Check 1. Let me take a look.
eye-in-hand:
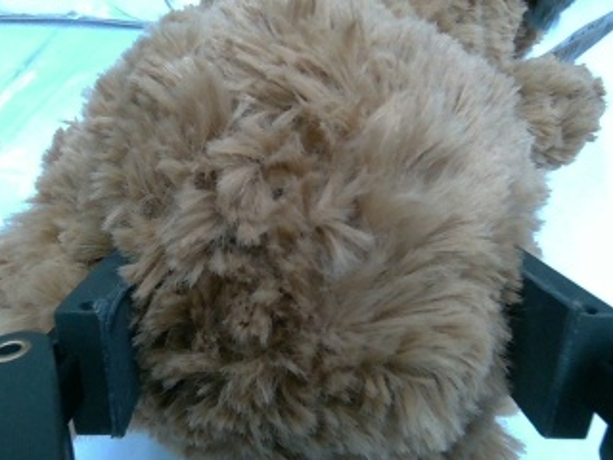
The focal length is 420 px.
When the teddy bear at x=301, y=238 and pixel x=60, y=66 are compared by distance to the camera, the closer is the teddy bear at x=301, y=238.
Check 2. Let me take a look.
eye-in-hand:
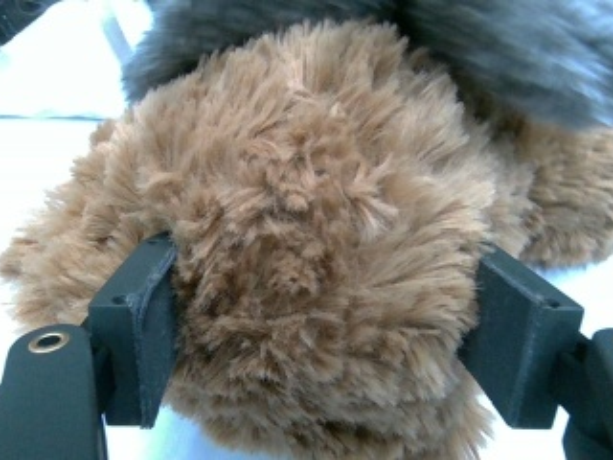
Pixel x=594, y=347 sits 6.4 centimeters from the camera.
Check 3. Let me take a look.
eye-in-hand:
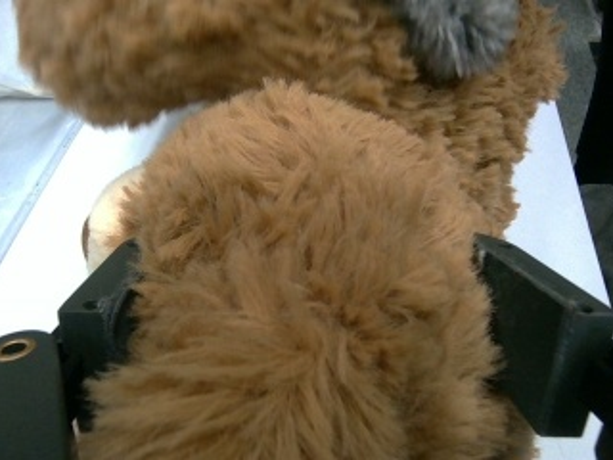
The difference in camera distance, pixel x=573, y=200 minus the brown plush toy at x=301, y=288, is 14.7 centimeters.
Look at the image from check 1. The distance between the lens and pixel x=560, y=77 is 15.9 centimeters.
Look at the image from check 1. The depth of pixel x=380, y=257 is 7.1 centimeters.
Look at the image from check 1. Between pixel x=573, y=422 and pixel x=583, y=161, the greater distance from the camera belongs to pixel x=583, y=161.
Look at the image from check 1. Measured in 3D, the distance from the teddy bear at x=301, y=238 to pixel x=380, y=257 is 1.4 centimeters.
